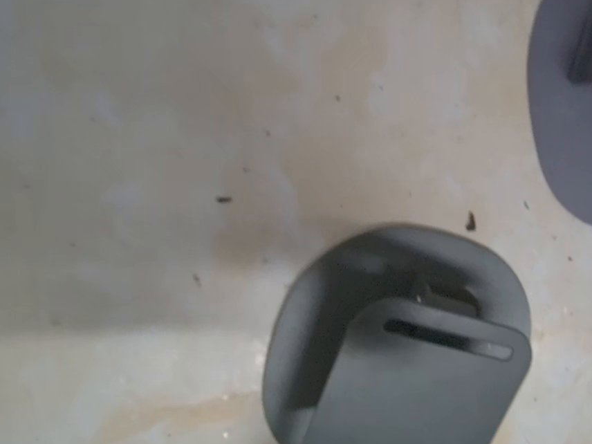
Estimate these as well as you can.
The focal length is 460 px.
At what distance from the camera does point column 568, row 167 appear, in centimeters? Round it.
13 cm
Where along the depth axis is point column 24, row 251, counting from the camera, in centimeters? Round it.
12 cm
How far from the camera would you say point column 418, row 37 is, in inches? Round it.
4 in
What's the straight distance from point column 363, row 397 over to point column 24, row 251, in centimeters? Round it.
9 cm
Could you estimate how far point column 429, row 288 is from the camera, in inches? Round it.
5 in
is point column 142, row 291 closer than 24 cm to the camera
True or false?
True
